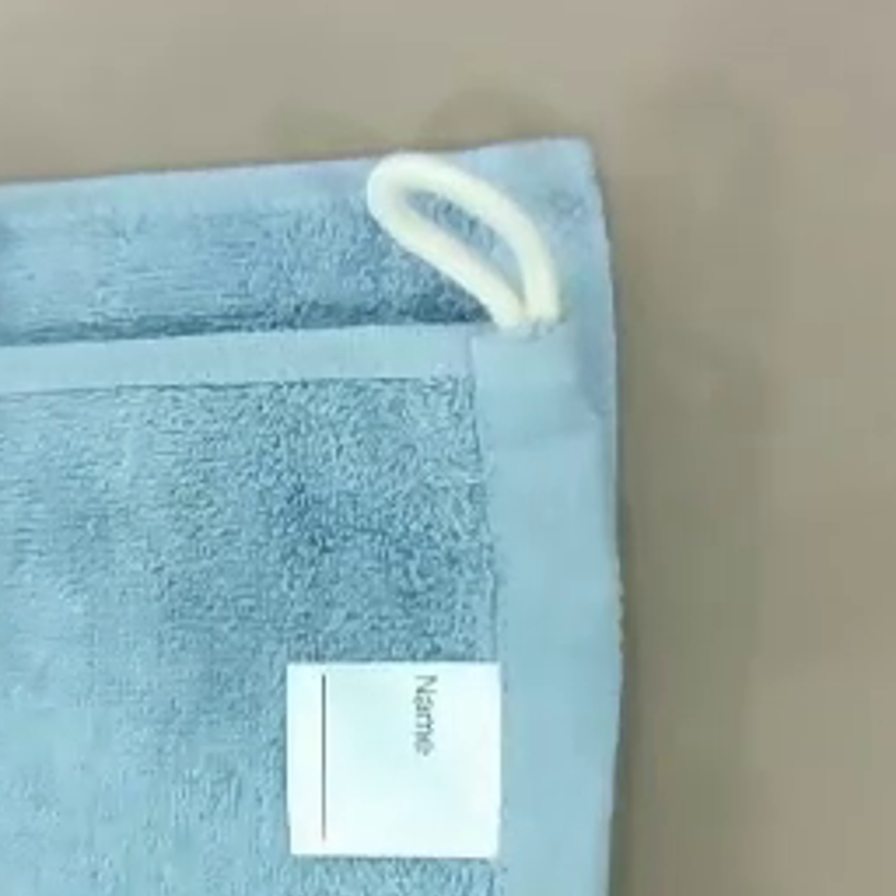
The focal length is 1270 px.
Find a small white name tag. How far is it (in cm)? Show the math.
Pixel: (393, 761)
Opposite edges: (288, 761), (498, 761)
Size in pixels = 498 - 288 = 210 px
Actual size ≈ 3.5 cm
Distance = focal length * actual size / size in pixels = 1270 * 3.5 / 210 = 21.2 cm
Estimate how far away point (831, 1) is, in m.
0.175
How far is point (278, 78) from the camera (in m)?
0.194
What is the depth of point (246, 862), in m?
0.215
